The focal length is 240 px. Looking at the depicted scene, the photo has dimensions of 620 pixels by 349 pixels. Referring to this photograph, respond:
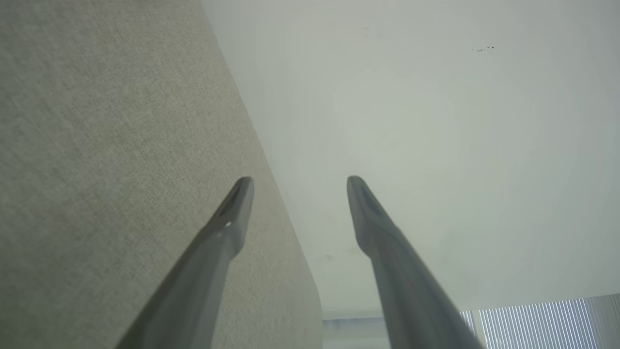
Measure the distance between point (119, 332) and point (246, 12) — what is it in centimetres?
57.2

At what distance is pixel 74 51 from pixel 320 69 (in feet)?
1.59

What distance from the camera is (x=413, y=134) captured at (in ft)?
2.11

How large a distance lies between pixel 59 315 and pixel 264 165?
12.86 inches

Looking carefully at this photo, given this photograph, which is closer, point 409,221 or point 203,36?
point 203,36

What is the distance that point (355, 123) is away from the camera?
2.074 ft

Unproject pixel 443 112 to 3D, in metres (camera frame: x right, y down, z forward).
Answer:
(0.352, -0.142, 0.610)

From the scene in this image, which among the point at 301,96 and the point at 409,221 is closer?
the point at 301,96

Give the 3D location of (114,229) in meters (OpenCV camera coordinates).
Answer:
(-0.127, 0.041, 0.150)

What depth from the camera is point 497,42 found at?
518 millimetres

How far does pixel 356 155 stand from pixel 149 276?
0.59m

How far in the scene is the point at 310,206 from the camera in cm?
79.9

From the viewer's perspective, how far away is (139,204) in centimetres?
16.9

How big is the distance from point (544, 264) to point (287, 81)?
1180 mm

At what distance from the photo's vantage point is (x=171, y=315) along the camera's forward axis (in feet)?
0.18

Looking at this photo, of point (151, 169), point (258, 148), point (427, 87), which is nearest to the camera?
point (151, 169)

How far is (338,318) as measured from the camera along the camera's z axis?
3.867ft

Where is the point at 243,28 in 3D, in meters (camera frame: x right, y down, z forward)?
(-0.148, -0.311, 0.522)

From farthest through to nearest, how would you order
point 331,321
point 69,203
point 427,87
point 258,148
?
point 331,321 → point 427,87 → point 258,148 → point 69,203

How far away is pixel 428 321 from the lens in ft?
0.17

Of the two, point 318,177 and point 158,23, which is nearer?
point 158,23

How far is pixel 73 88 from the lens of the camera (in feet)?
0.45

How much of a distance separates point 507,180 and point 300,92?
0.69 metres
